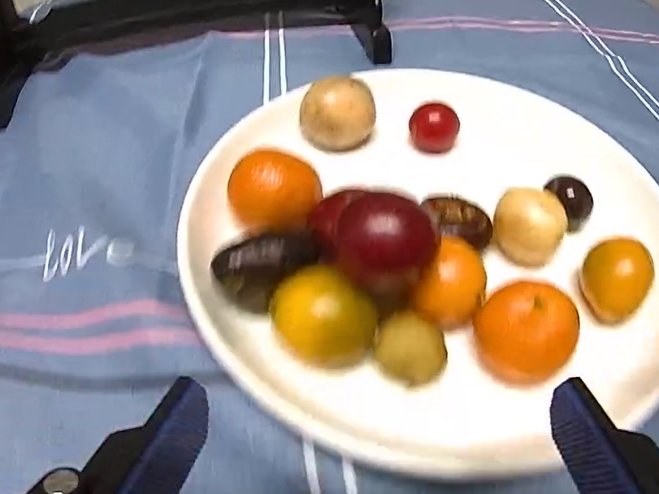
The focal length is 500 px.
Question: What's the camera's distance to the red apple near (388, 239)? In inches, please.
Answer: 6.9

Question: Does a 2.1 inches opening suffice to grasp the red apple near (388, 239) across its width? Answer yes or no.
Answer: Yes

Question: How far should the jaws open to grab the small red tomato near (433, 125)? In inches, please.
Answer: 1.2

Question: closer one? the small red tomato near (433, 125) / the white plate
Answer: white plate

